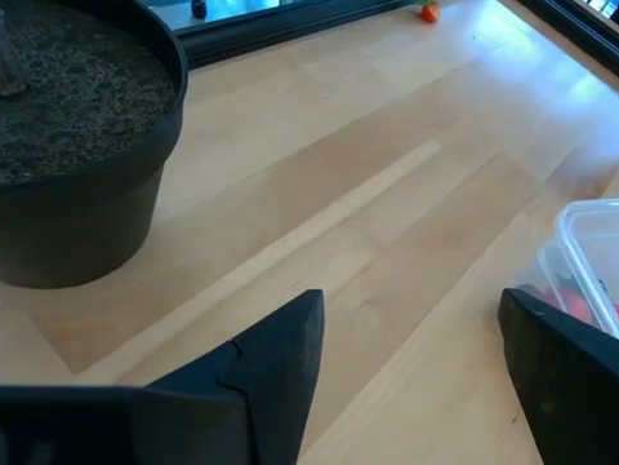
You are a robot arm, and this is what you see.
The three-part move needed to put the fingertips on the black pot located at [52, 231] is 12.2 cm to the left, 0.7 cm up and 4.3 cm forward.
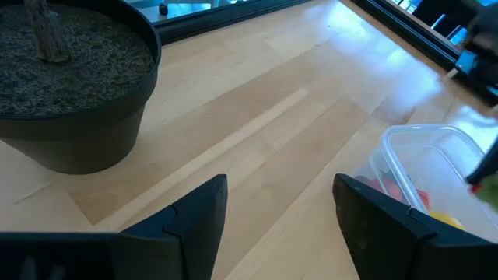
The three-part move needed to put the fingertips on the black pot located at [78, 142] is 11.5 cm to the left, 0.4 cm up and 4.6 cm forward.
